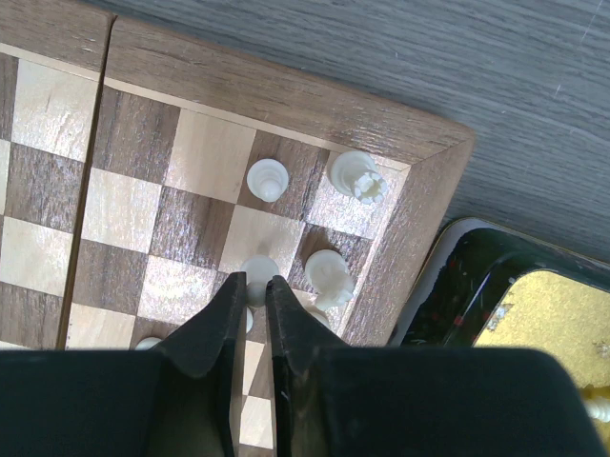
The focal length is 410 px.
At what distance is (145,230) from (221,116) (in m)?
0.056

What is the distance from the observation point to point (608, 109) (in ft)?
0.648

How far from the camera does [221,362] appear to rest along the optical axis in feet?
0.225

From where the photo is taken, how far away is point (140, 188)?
15.7 cm

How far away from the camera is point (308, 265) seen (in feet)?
0.570

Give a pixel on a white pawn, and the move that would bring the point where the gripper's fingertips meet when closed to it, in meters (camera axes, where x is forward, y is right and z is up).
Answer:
[259,267], offset (0.016, 0.000, 0.004)

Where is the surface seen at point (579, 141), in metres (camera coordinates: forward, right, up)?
(0.201, 0.125, 0.040)

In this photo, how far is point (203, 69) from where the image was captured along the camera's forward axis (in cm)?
14.6

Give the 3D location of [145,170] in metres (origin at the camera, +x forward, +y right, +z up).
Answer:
(0.155, -0.062, 0.022)

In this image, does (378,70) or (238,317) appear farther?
(378,70)

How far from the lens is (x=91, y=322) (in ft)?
0.567

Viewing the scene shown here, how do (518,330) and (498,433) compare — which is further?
(518,330)

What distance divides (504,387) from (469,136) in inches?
5.93

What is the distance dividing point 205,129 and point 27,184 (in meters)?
0.074

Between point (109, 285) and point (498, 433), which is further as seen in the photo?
point (109, 285)

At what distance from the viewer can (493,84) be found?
187 mm

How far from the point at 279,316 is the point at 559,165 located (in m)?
0.170

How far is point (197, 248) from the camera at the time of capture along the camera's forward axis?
0.552ft
